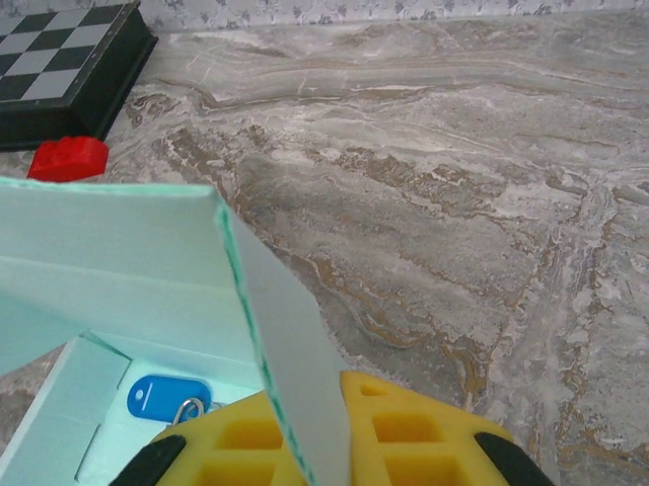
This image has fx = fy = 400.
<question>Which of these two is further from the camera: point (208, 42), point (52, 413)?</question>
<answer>Point (208, 42)</answer>
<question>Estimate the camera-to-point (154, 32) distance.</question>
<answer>19.0 in</answer>
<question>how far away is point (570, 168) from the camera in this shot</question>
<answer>10.7 in</answer>
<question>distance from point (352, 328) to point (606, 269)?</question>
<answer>5.9 in</answer>
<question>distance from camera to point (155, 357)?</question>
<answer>7.8 in</answer>
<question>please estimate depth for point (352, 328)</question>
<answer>9.0 in</answer>
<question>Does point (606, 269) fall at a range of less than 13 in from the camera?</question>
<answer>Yes</answer>
